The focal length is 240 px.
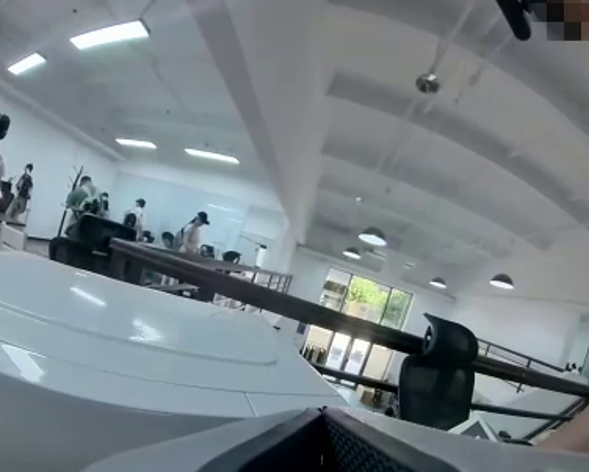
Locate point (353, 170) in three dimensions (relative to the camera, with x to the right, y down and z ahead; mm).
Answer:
(1144, -1343, 4681)

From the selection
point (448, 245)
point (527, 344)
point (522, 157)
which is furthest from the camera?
point (448, 245)

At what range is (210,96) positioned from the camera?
4.003 metres

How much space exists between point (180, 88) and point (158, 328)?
499.9 centimetres

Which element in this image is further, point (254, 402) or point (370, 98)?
point (370, 98)

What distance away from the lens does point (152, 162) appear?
5.775 m

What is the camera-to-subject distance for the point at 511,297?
14.126 ft

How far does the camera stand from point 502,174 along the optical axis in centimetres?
302.8

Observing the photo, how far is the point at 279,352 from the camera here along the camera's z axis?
0.863 feet

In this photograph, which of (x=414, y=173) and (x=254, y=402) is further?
(x=414, y=173)

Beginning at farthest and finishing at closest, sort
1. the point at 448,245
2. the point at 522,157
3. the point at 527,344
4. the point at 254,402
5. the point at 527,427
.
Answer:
the point at 448,245 > the point at 527,344 > the point at 522,157 > the point at 527,427 > the point at 254,402

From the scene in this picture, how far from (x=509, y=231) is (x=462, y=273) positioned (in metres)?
1.985

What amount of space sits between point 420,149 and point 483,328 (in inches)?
185.17

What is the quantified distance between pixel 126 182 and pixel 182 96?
301.6cm

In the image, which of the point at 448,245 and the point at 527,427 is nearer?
the point at 527,427

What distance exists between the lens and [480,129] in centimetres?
269.4

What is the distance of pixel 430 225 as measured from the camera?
488.5 cm

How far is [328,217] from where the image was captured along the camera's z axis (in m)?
6.098

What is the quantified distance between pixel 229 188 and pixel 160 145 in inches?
85.89

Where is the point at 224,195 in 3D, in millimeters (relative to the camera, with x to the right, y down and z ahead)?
(-1631, -977, 5619)

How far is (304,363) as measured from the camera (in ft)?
0.815

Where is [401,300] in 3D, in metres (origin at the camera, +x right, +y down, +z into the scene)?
(2.748, 1.589, 5.503)

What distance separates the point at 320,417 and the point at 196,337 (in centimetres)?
19.1
